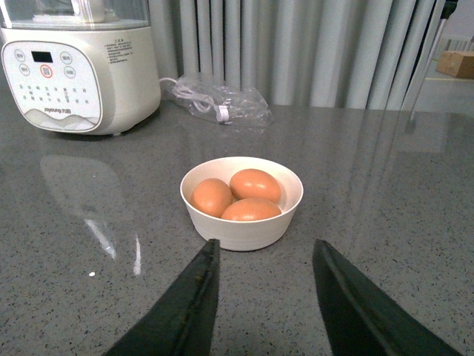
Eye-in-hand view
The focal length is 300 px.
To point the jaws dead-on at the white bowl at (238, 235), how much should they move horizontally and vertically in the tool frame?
Move the gripper 0.3 inches left and 3.7 inches down.
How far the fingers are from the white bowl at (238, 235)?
About 6.0 inches straight-line.
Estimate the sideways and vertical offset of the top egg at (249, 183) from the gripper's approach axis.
In the end effector's frame, pointing the fingers straight at the top egg at (249, 183) calls for a shift of 0.1 inches right and 3.4 inches down.
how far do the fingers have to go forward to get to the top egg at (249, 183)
7.4 inches in the pointing direction.
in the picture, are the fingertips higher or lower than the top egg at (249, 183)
In the picture, the fingertips appear lower than the top egg at (249, 183).
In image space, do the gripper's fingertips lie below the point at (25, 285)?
No.
